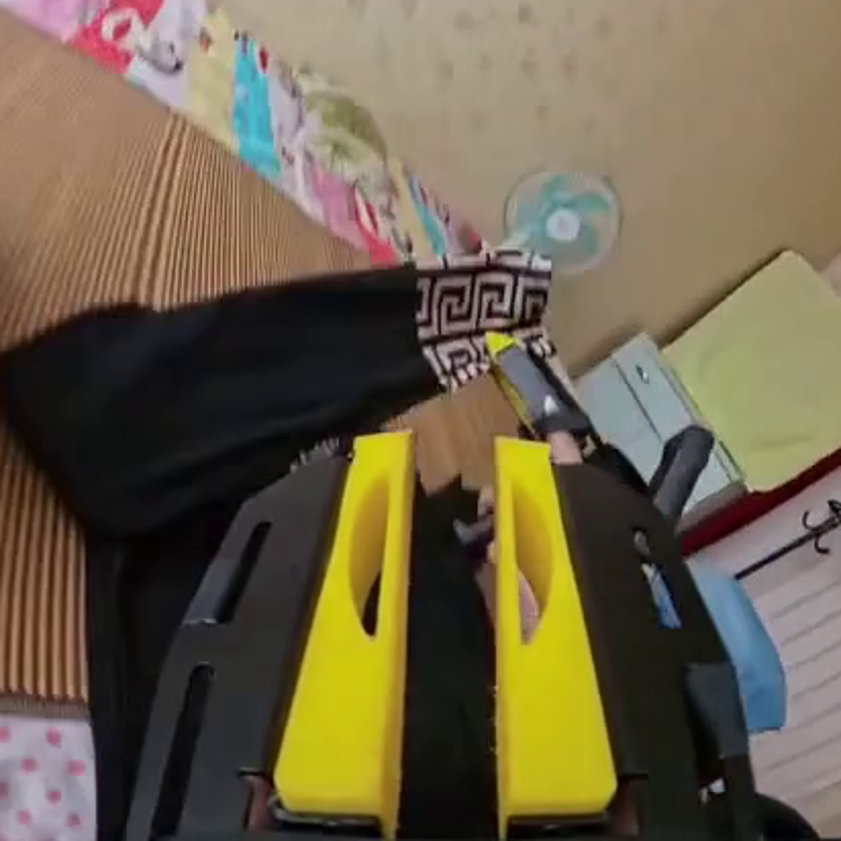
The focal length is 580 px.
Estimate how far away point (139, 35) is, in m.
0.733
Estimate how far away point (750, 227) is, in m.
2.222
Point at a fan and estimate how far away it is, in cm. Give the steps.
Location: (572, 219)
Edge pixels: (517, 187), (613, 246)
Size in pixels = sqrt((613 - 517)^2 + (246 - 187)^2) = 113 px
Actual size ≈ 33.8 cm
Depth = focal length * actual size / size in pixels = 580 * 33.8 / 113 = 173.5 cm
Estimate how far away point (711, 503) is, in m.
2.211
